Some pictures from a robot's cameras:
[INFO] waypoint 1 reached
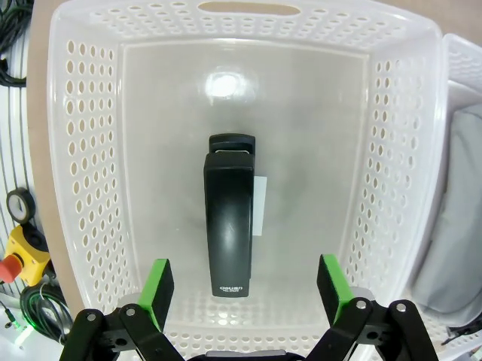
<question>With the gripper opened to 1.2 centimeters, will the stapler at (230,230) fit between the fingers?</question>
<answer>Nope</answer>
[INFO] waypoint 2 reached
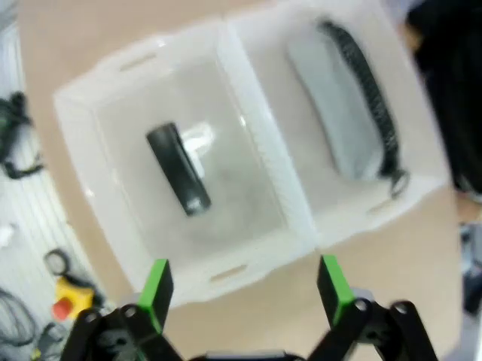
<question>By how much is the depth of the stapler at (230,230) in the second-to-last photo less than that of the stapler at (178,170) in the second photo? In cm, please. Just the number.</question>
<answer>13.3</answer>
